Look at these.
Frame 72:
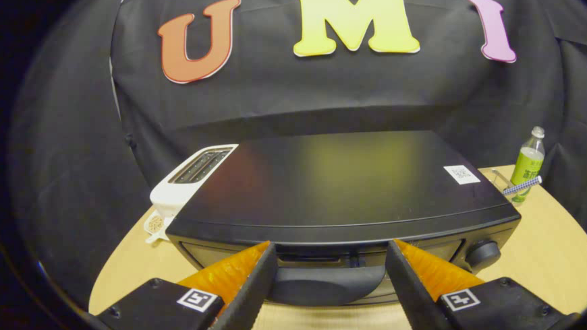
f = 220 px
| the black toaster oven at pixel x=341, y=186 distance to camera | 19.1 cm |
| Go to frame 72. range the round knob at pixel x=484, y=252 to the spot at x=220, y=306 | 19.2 cm |
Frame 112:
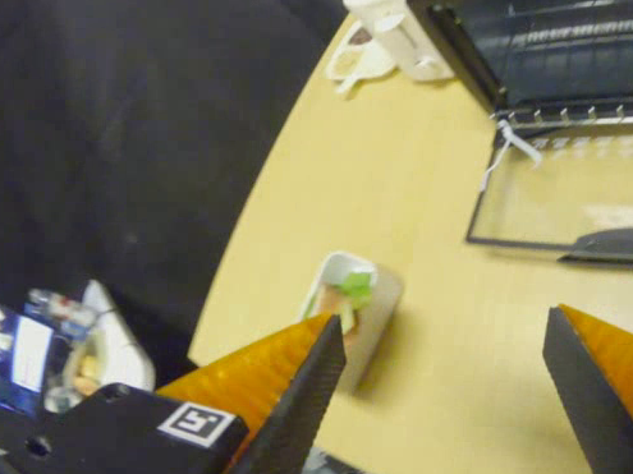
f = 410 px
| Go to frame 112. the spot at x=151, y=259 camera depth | 91.2 cm |
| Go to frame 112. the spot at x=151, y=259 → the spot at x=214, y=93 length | 44.9 cm |
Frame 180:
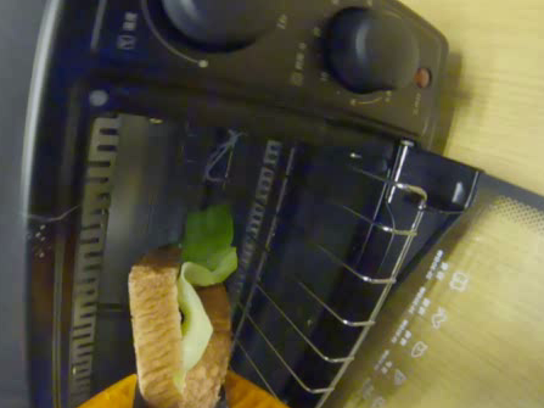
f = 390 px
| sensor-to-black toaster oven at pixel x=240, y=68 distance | 11.6 cm |
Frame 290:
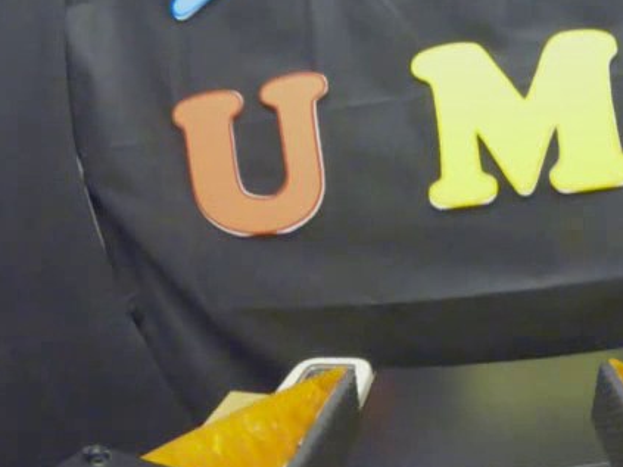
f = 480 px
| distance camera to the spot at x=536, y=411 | 40.0 cm |
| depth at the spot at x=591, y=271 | 68.0 cm |
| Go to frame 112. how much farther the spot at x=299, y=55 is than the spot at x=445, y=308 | 55.1 cm |
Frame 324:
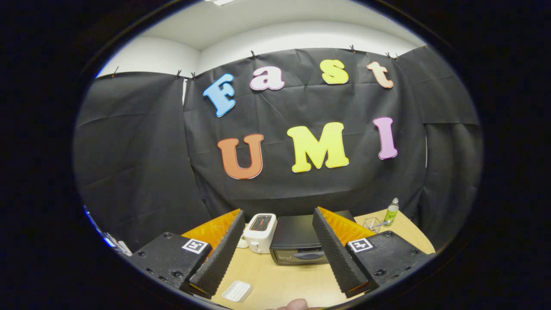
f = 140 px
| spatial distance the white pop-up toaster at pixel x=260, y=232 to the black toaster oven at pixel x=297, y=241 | 18.3 cm |
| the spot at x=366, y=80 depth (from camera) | 68.6 cm |
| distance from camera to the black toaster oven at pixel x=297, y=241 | 38.9 cm |
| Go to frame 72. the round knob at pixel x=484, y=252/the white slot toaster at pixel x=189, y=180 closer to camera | the round knob |
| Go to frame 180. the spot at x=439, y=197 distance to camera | 15.9 cm |
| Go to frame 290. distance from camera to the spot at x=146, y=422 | 92.8 cm |
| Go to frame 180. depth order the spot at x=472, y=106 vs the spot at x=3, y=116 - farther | the spot at x=3, y=116 |
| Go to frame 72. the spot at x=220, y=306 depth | 6.9 cm |
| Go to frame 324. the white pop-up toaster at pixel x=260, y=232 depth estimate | 49.8 cm |
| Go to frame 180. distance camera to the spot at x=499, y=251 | 16.9 cm |
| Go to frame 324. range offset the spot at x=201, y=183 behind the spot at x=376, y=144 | 14.8 cm |
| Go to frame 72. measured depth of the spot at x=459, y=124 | 48.9 cm |
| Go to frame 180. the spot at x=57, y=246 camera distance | 10.7 cm |
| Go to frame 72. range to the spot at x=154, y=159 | 66.9 cm |
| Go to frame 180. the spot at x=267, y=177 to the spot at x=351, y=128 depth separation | 10.7 cm |
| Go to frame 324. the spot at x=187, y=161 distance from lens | 83.6 cm |
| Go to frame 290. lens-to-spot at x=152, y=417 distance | 94.1 cm |
